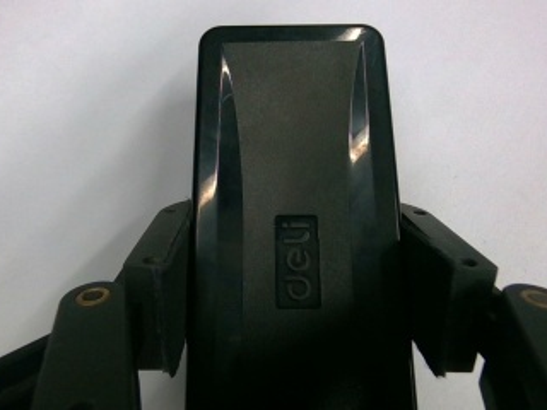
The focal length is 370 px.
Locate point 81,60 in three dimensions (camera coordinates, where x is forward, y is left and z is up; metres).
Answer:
(0.136, 0.072, 0.054)

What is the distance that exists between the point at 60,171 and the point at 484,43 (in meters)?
0.17

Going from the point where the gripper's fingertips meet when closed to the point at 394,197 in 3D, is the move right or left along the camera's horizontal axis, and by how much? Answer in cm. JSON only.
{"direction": "right", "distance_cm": 2.1}

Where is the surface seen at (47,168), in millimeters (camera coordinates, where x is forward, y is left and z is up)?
(125, 79, 13)

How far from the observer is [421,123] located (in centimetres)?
13.8

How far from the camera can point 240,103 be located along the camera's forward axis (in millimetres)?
85

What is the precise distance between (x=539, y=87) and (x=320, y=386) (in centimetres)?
14.3

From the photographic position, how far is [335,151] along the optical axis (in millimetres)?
83

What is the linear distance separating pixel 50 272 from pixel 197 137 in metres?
0.07

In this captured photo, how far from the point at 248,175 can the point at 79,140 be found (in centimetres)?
8.0

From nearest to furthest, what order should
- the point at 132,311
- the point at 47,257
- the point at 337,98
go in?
the point at 132,311 → the point at 337,98 → the point at 47,257

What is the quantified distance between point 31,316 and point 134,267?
77mm

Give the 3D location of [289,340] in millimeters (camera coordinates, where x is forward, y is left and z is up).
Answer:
(72, -3, -27)

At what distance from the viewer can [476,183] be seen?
134mm

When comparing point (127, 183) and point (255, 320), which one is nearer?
point (255, 320)

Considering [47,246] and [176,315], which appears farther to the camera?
[47,246]

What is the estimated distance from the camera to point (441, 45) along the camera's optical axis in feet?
0.48

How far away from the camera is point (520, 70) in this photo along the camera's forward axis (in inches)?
5.77

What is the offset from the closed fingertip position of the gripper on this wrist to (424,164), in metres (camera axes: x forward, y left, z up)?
(0.021, -0.049, 0.022)

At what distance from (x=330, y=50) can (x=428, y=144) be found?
66 mm

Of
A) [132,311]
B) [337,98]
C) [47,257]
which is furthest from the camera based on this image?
[47,257]

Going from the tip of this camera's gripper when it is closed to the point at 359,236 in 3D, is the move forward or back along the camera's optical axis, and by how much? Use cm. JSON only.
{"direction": "back", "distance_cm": 3.6}

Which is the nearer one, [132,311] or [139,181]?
[132,311]

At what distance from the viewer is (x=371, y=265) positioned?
77mm

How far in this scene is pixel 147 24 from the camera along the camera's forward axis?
14.1 cm

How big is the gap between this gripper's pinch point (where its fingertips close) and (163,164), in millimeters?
50

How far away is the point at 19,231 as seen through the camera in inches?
4.69
